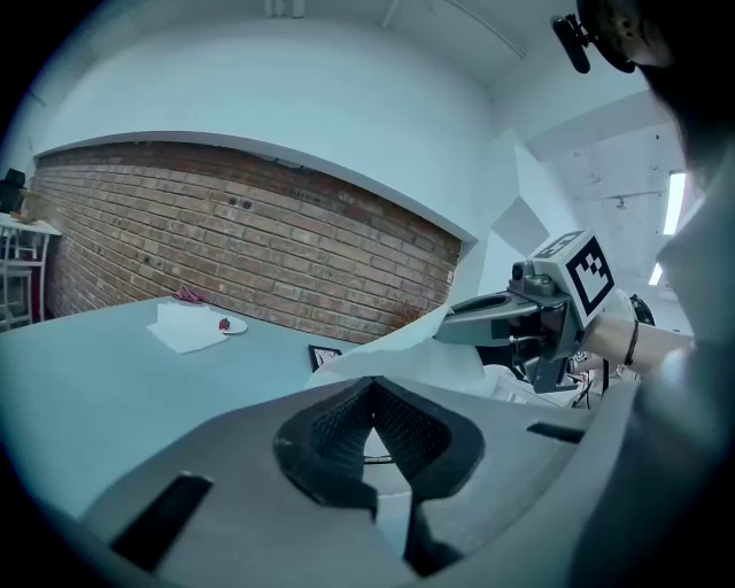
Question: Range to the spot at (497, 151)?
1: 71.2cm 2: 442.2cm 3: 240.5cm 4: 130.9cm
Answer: 1

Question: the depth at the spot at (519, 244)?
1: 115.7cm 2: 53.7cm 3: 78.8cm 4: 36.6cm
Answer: 3

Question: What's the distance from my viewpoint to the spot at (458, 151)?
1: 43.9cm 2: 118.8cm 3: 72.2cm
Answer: 3

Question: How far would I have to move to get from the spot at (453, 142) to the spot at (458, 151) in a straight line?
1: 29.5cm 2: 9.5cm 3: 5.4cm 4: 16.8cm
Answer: 3

